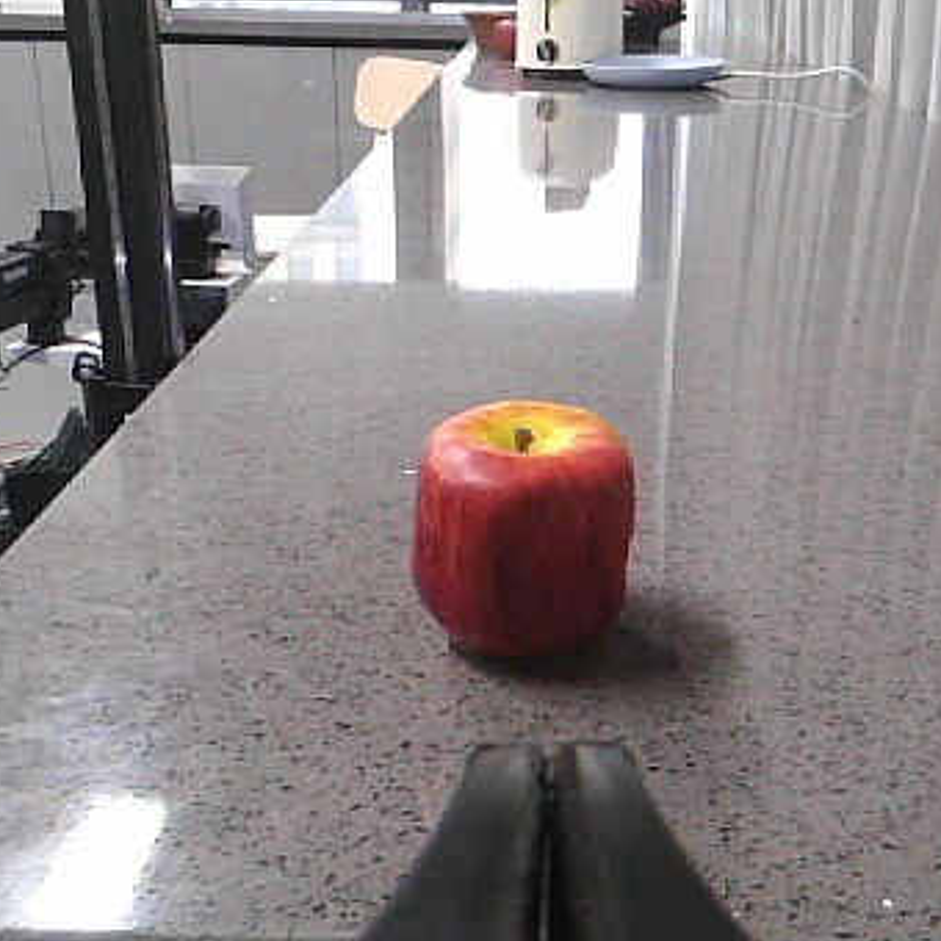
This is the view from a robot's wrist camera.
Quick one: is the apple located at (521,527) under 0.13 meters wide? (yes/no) yes
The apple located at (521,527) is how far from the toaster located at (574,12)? about 2.03 meters
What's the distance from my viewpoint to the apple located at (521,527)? about 0.36 meters
